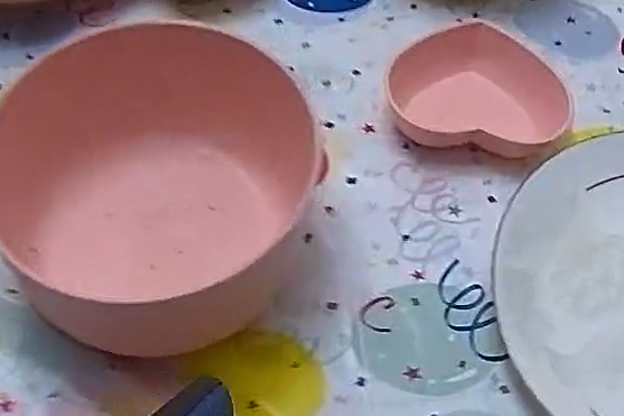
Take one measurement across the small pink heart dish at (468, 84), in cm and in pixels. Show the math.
Actual size ≈ 7.7 cm
Opposite edges: (387, 75), (571, 99)
Size in pixels = √((571 − 387)² + (99 − 75)²) = 186 px
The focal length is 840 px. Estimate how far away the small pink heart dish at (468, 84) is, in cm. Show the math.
Depth = focal length × actual size / size in pixels = 840 × 7.7 / 186 = 34.8 cm
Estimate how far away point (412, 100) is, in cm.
35.0
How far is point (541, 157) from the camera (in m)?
0.346
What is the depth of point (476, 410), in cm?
27.5
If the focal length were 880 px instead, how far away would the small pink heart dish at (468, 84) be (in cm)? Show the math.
Depth = focal length × actual size / size in pixels = 880 × 7.7 / 186 = 36.4 cm
